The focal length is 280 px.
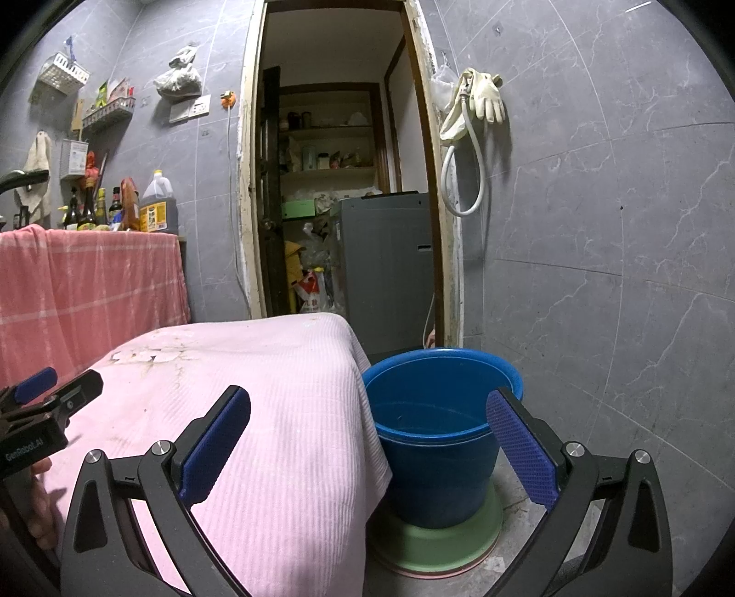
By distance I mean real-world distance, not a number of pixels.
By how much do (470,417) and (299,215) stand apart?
1782 mm

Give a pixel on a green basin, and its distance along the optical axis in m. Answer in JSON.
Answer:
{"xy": [441, 542], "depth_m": 0.357}

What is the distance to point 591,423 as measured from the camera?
0.490m

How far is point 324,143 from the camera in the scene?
6.594 feet

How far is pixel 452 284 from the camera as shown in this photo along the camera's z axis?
3.354 ft

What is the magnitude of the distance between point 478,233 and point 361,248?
1.789 feet

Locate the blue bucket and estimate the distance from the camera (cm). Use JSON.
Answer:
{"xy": [437, 450], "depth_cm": 30.2}

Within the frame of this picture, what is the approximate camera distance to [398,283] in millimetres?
1365

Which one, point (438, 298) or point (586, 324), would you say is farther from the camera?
point (438, 298)

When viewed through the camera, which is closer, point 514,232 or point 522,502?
point 522,502

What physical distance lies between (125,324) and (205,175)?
58.9 centimetres

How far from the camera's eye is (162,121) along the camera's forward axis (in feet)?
2.262

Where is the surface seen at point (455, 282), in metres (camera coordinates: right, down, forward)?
(0.337, -0.087, 1.012)

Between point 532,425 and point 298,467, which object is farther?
point 298,467

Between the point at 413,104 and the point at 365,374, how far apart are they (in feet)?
5.565

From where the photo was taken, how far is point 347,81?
6.064ft

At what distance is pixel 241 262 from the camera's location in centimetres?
87.7

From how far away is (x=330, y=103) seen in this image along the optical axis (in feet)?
6.368

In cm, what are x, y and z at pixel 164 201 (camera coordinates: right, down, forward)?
(-65.6, -34.2, 70.4)
